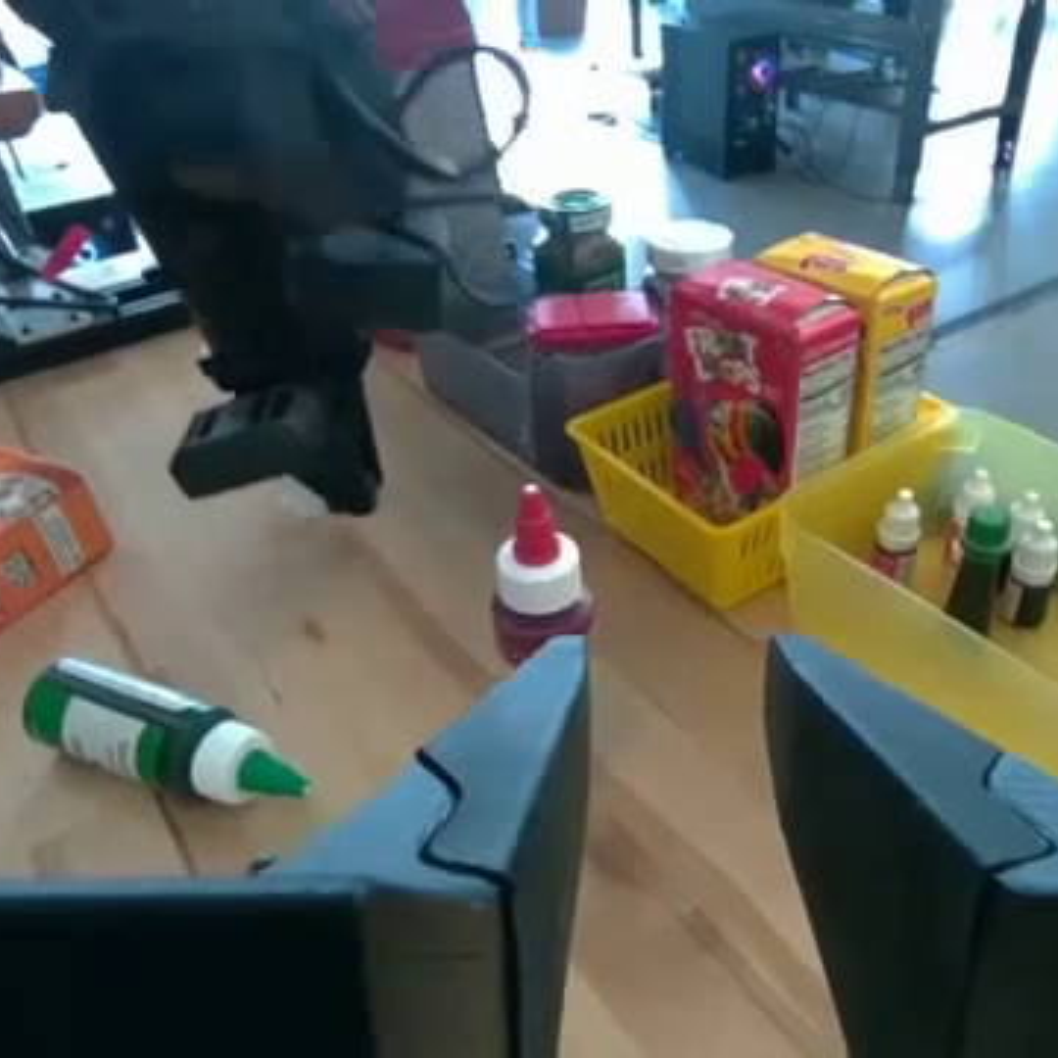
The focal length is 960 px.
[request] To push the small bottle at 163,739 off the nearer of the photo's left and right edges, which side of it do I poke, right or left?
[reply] Right.
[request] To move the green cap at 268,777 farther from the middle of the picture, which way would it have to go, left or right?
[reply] Left.
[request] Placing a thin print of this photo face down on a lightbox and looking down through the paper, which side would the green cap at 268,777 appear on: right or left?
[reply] Right.
